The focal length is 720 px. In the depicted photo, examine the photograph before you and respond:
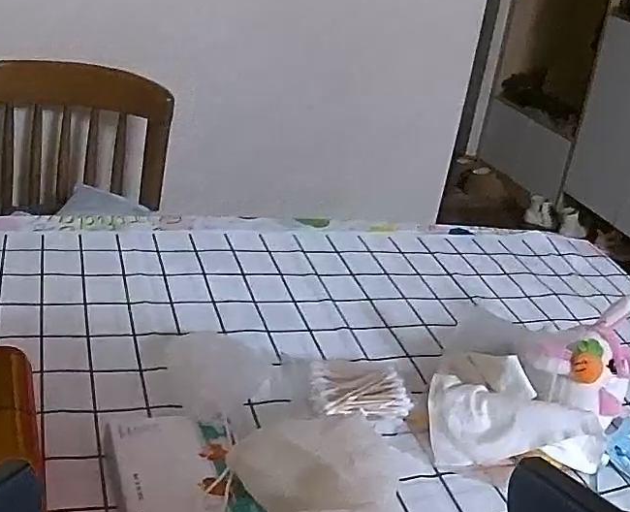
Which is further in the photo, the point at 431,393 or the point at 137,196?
the point at 137,196

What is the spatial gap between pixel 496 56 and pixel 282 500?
319.7 centimetres

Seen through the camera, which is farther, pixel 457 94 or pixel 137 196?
pixel 457 94

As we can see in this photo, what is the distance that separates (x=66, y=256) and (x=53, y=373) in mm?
181

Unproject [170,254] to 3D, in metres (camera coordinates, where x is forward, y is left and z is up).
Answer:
(0.708, 0.142, 0.002)

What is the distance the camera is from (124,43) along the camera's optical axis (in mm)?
1301

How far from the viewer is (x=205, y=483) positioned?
419 mm

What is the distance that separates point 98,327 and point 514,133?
9.651 ft

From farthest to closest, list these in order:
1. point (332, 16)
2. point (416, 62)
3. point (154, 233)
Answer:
point (416, 62) → point (332, 16) → point (154, 233)

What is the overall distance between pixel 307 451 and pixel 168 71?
3.592ft

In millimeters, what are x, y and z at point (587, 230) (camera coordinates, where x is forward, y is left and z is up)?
(2905, -1144, 116)

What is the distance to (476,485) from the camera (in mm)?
487

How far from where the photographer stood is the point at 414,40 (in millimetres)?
1529

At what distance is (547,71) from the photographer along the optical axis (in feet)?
10.598

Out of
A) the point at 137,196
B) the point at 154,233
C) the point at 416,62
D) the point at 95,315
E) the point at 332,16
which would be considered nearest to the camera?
the point at 95,315

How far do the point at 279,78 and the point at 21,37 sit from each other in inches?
20.53

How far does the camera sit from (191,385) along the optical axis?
20.51 inches

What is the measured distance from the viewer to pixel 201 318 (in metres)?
0.620

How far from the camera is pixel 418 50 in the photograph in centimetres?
154.4

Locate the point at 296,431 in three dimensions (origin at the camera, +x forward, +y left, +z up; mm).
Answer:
(434, 11, -106)

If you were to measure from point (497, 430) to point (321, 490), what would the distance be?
0.173 metres

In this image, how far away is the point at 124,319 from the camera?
0.598 m

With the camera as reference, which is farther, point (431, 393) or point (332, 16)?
point (332, 16)
